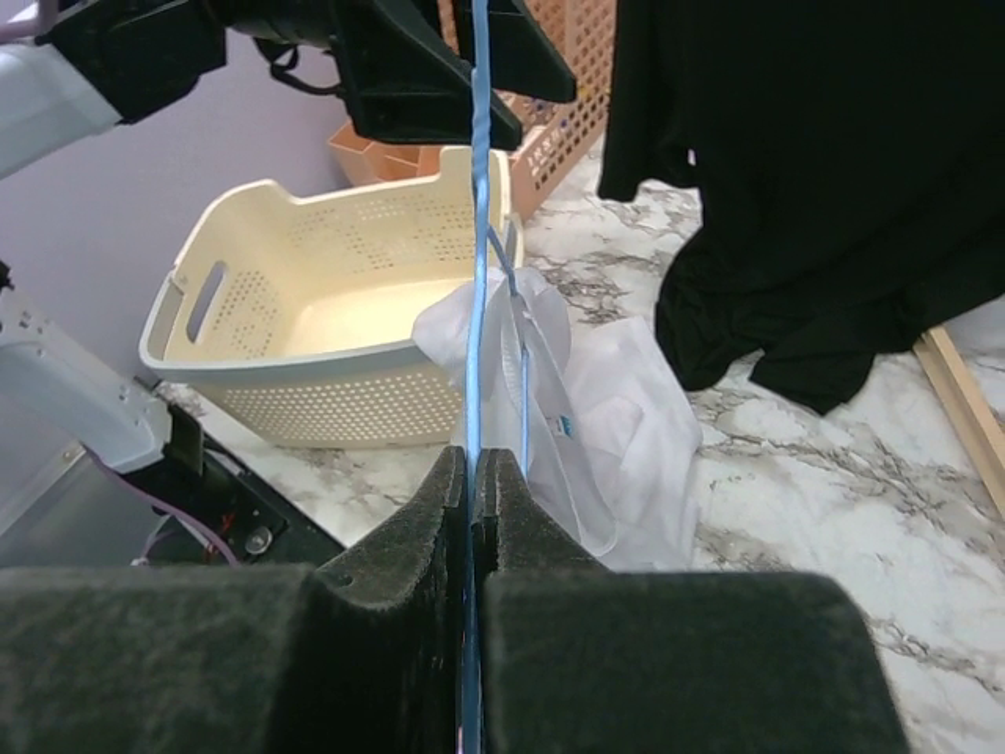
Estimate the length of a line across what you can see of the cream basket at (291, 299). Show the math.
Real span ≈ 29.1 cm
Opposite edges: (306, 200), (306, 446)
Apparent span = 446 - 200 = 246 px
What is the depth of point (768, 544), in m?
0.54
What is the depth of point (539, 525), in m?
0.09
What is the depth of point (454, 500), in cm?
10.7
